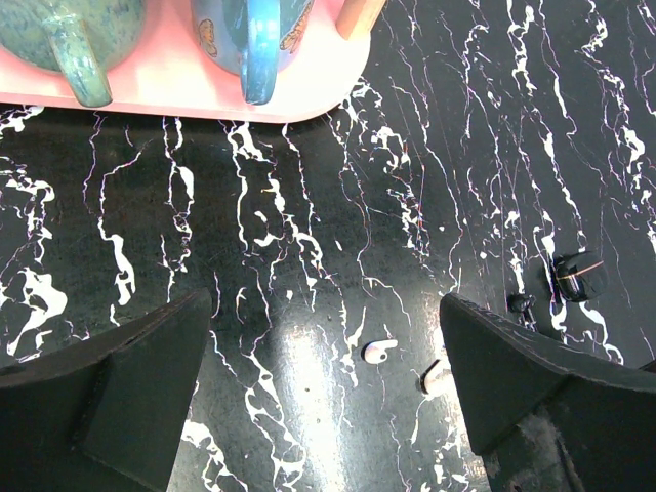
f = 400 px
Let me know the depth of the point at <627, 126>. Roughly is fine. The depth is 463mm.
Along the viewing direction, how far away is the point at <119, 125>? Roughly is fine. 311mm or so.
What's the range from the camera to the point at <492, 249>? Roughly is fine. Close to 382mm.
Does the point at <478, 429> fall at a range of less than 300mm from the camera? Yes.
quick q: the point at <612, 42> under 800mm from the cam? Yes.
